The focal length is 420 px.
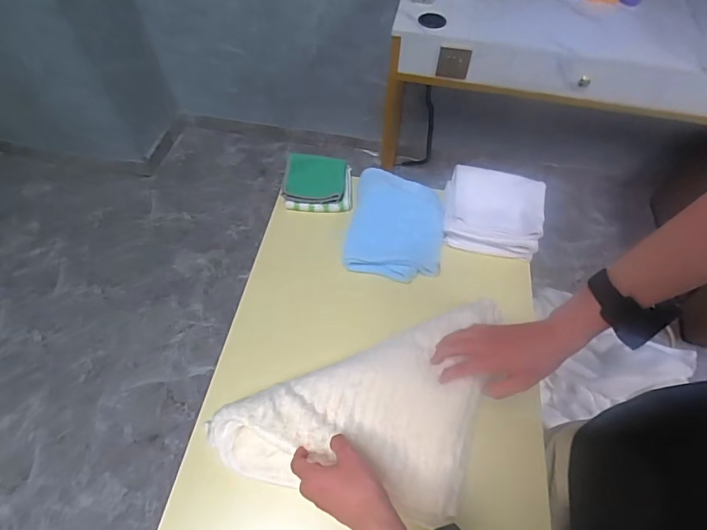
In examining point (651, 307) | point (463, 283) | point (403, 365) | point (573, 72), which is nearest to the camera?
point (651, 307)

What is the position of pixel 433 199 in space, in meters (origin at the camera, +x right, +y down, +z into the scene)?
(0.160, -0.131, 0.827)

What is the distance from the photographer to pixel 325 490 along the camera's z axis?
0.434 metres

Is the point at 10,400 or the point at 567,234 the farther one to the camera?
the point at 567,234

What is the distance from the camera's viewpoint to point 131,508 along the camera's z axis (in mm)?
1183

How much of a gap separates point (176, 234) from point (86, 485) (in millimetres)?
940

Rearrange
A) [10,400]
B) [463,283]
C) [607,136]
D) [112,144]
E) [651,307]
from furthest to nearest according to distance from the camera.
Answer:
1. [112,144]
2. [607,136]
3. [10,400]
4. [463,283]
5. [651,307]

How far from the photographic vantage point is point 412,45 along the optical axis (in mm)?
1143

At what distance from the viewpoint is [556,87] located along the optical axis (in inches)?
44.92

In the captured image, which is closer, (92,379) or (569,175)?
(92,379)

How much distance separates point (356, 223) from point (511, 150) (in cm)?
125.9

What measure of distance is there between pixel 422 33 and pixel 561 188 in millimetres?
1020

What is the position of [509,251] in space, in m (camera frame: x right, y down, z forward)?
(0.288, -0.025, 0.767)

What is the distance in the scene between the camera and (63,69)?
1.634 metres

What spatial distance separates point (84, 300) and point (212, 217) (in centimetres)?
58.1

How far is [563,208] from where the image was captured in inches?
71.02

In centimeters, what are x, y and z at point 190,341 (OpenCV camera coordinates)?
(-58.3, 27.5, 148.4)

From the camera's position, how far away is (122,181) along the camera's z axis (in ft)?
6.508

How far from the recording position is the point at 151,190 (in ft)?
6.250

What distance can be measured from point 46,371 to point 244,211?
0.924 meters

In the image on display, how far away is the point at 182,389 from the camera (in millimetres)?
1383

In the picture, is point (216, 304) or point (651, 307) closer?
point (651, 307)

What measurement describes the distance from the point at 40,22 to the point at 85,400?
4.304 ft
